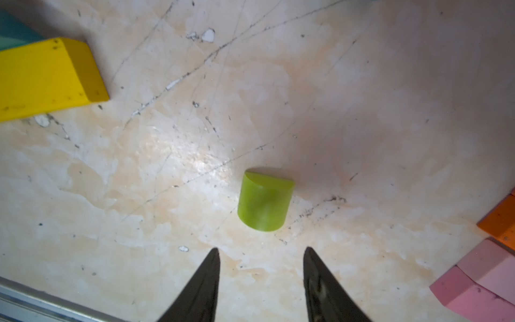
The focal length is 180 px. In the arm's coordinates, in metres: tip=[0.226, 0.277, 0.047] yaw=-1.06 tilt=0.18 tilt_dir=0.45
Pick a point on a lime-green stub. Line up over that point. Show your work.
Lime-green stub: at (265, 195)
Spot straight below the gripper: (258, 230)
Error right in the image ≈ 0.004 m
Error up in the image ≈ 0.024 m
Image right, in the arm's axes = (cos(yaw), sin(yaw)) = (cos(-1.06), sin(-1.06)) = (0.489, -0.872)
Image up, in the arm's axes = (-sin(yaw), cos(yaw)) = (0.872, 0.489)
Move = error right × image right + error up × image up = 0.004 × (0.489, -0.872) + 0.024 × (0.872, 0.489) = (0.023, 0.008) m
Target = tip + move = (0.226, 0.277) + (0.023, 0.008) = (0.249, 0.285) m
Length of the move = √(0.023² + 0.008²) = 0.024 m
Lined up before moving (within 0.02 m)? 0.024 ≥ 0.02, so no
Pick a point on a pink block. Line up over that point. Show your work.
Pink block: at (464, 296)
Spot straight below the gripper: (258, 230)
Error right in the image ≈ 0.158 m
Error up in the image ≈ -0.058 m
Image right, in the arm's axes = (cos(yaw), sin(yaw)) = (cos(-1.06), sin(-1.06)) = (0.489, -0.872)
Image up, in the arm's axes = (-sin(yaw), cos(yaw)) = (0.872, 0.489)
Move = error right × image right + error up × image up = 0.158 × (0.489, -0.872) + (-0.058) × (0.872, 0.489) = (0.027, -0.166) m
Target = tip + move = (0.226, 0.277) + (0.027, -0.166) = (0.253, 0.111) m
Length of the move = √(0.027² + (-0.166)²) = 0.168 m
Lined up before moving (within 0.02 m)? 0.168 ≥ 0.02, so no
